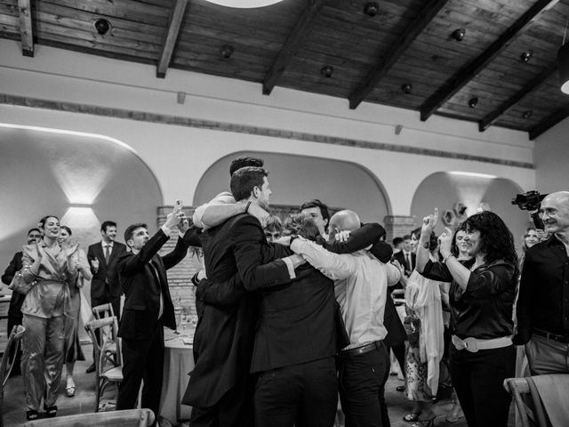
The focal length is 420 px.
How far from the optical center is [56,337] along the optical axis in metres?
3.47

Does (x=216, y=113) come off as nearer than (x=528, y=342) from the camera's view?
No

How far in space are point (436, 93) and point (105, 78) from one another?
5842 millimetres

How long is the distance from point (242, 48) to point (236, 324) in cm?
544

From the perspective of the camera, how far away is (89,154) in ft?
20.3

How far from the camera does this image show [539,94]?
850 centimetres

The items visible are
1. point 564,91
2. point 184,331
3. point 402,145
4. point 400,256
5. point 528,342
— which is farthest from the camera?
point 402,145

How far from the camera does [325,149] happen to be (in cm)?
757

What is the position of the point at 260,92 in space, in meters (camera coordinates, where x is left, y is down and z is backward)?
(0.41, -2.06, -7.07)

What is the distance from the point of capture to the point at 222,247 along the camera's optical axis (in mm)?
1740

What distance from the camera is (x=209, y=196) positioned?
7.04 m

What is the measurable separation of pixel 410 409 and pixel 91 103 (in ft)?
18.2

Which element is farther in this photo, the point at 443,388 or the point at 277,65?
the point at 277,65

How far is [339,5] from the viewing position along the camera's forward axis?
5.80 meters

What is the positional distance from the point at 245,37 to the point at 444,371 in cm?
504

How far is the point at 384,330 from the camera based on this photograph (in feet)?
6.79

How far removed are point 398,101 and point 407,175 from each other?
1450mm

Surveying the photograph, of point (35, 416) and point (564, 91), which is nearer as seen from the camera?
point (35, 416)

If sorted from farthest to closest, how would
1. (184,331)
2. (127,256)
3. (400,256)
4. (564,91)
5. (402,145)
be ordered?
(402,145) → (400,256) → (564,91) → (184,331) → (127,256)

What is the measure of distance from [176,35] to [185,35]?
327 mm

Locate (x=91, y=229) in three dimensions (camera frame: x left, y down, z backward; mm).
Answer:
(2880, 245, -6211)

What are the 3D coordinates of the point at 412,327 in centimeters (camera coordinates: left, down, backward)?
(-103, 92, -337)

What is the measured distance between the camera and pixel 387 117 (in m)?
8.12
